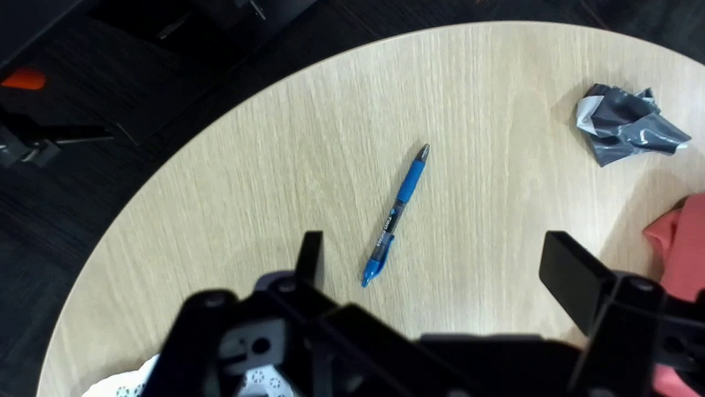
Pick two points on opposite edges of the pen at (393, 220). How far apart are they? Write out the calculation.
True span ≈ 13.8 cm
Endpoints: (365, 287), (426, 144)
Span in pixels = √((426 − 365)² + (287 − 144)²) = 155 px
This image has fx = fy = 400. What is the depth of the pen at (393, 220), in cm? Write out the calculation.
Distance = focal length × true span / span in pixels = 400 × 13.8 / 155 = 35.6 cm
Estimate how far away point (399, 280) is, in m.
0.38
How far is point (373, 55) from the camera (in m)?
0.33
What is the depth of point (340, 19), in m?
1.02
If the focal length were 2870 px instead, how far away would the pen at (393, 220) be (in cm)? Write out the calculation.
Distance = focal length × true span / span in pixels = 2870 × 13.8 / 155 = 255.5 cm
